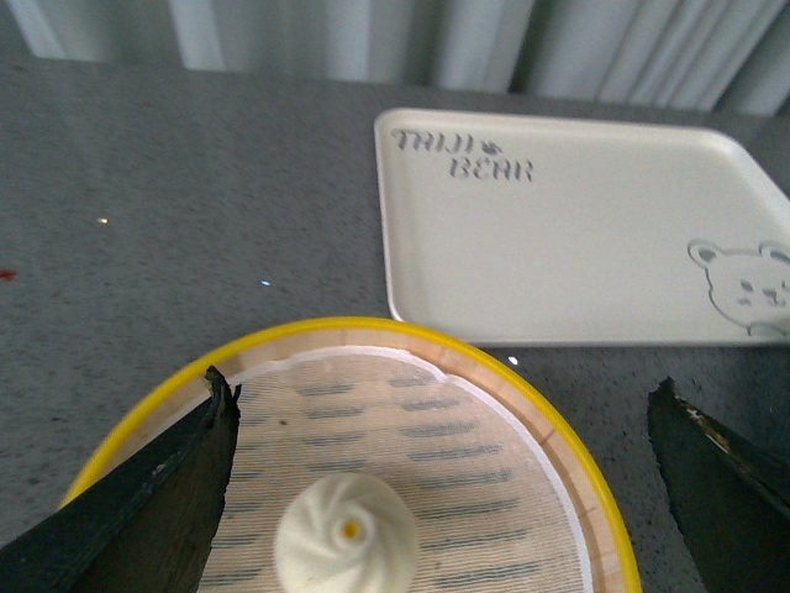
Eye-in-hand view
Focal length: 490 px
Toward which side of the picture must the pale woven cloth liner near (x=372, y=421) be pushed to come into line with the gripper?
Right

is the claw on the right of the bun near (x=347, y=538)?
Yes

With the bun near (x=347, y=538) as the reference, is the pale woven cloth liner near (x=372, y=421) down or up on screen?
Up

